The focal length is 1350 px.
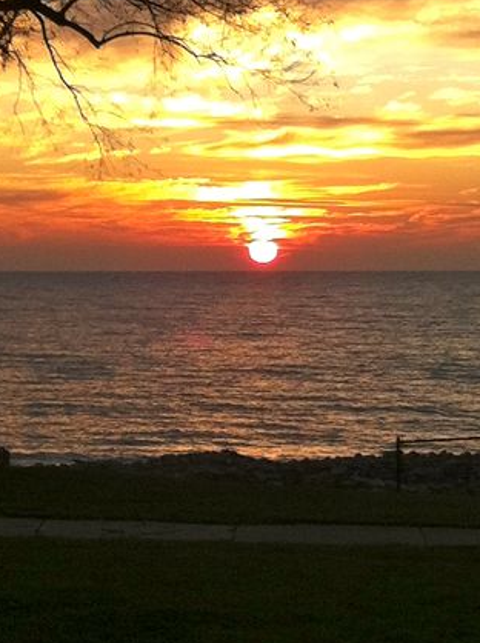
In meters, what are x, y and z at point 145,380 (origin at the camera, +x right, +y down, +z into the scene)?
(-5.18, 3.24, 74.20)

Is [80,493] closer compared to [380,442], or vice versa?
[80,493]

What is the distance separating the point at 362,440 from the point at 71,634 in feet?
134

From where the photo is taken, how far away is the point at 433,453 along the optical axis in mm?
42476

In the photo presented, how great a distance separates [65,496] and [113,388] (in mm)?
52042

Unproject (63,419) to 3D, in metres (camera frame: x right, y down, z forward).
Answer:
(-7.28, 4.03, 56.12)

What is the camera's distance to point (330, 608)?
10.1m

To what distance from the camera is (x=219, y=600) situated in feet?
33.9

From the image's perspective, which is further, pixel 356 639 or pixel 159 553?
pixel 159 553

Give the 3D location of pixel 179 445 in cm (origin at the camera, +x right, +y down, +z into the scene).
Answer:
(-218, 443, 4863)

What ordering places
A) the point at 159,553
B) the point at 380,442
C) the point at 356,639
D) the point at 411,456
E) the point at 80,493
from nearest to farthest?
the point at 356,639
the point at 159,553
the point at 80,493
the point at 411,456
the point at 380,442

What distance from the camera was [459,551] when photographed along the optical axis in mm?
13351

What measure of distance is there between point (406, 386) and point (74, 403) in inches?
726

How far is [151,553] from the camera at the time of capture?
12.6m

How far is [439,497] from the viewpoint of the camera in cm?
2007

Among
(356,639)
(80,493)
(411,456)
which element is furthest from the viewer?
(411,456)

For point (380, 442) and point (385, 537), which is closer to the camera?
point (385, 537)

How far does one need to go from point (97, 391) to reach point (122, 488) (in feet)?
163

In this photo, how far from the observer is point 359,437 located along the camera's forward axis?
1994 inches

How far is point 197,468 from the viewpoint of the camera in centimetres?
3498

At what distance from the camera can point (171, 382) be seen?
2859 inches

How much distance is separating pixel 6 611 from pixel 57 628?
24.8 inches

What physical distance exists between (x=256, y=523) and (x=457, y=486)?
18.7 meters
